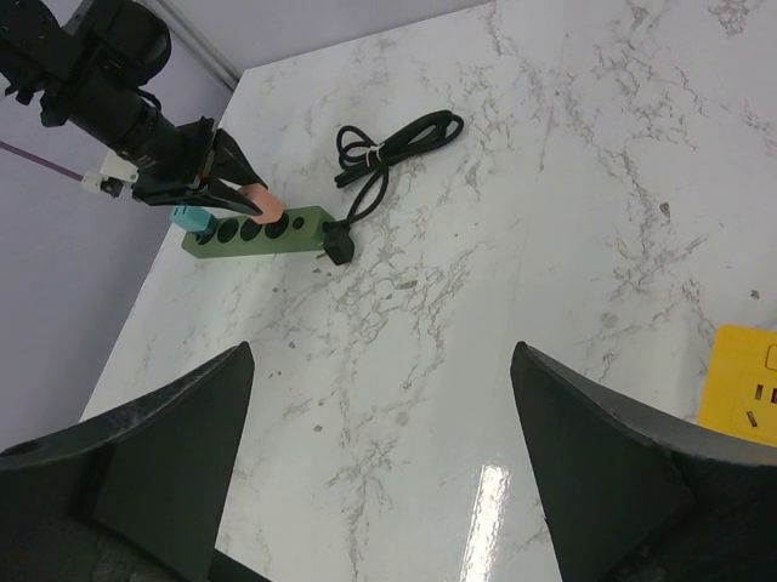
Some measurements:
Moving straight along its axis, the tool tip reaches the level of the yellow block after 34 mm.
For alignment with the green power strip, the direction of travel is left.
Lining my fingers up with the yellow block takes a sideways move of 184 mm to the right.
